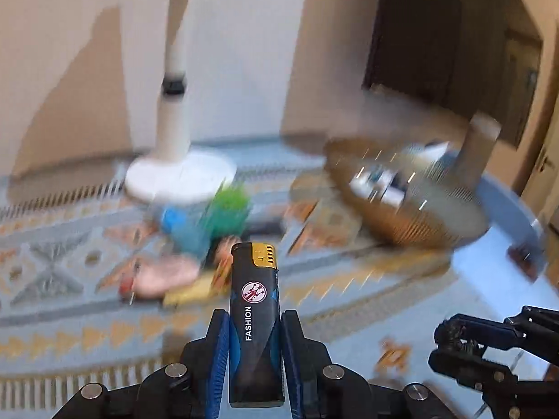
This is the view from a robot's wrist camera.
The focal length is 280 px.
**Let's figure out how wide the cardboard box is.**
I can't tell, because I don't see any cardboard box.

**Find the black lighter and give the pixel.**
column 255, row 320

